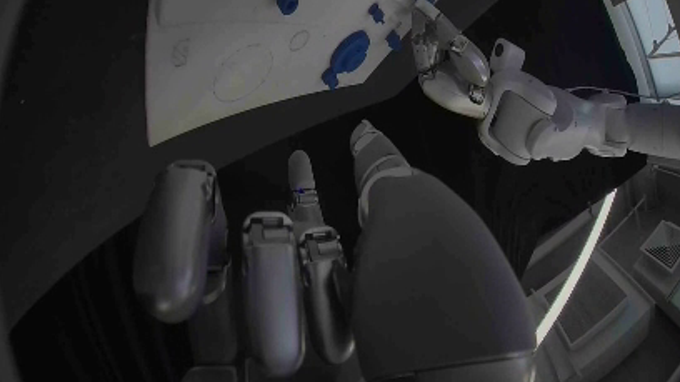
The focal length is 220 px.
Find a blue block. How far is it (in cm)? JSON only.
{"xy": [352, 50], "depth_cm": 26.9}
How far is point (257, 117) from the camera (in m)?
0.279
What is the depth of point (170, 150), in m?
0.185
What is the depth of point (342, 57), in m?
0.271
